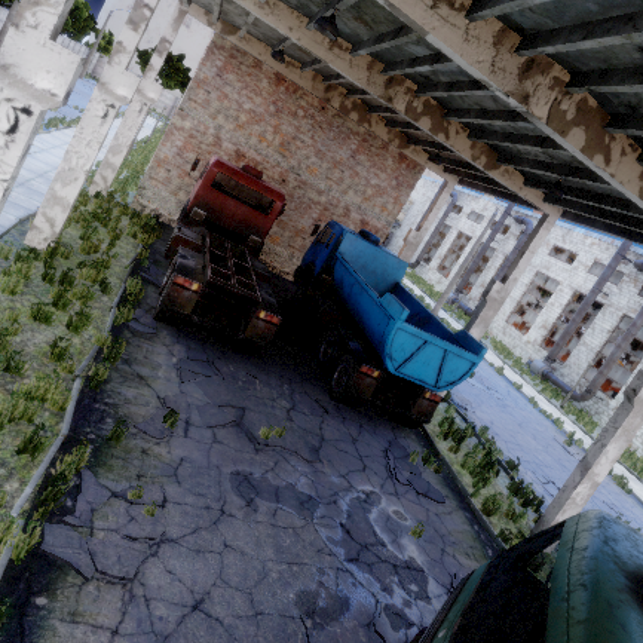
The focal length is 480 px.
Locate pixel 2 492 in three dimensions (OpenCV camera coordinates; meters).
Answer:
(-3.61, 1.89, 5.92)

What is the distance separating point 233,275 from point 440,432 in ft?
25.1

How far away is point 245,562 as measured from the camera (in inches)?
280

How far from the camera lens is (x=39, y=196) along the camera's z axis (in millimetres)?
15110

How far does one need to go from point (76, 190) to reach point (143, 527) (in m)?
8.49

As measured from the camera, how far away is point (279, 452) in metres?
9.79

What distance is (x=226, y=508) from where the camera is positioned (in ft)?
25.5

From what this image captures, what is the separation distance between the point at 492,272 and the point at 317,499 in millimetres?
39082

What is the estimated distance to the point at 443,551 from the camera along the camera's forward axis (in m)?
9.71

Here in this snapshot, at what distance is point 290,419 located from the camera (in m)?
11.1

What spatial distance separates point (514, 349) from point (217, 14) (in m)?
32.9

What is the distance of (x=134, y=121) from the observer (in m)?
17.2

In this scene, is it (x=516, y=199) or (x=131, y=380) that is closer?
(x=131, y=380)

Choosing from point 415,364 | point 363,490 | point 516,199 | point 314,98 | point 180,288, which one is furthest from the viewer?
point 314,98

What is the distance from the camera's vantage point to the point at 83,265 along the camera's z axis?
474 inches

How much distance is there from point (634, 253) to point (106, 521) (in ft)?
117

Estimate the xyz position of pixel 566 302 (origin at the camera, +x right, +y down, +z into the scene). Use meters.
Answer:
(18.72, -1.59, 35.33)

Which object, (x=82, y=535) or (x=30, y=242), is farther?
(x=30, y=242)

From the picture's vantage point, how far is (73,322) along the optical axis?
31.1 feet

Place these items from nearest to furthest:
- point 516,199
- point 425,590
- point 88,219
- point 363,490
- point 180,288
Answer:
point 425,590
point 363,490
point 180,288
point 88,219
point 516,199

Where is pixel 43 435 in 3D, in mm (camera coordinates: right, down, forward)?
(-3883, 1546, 7178)

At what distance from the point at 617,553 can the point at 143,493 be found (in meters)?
5.70

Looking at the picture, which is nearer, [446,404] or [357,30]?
[357,30]
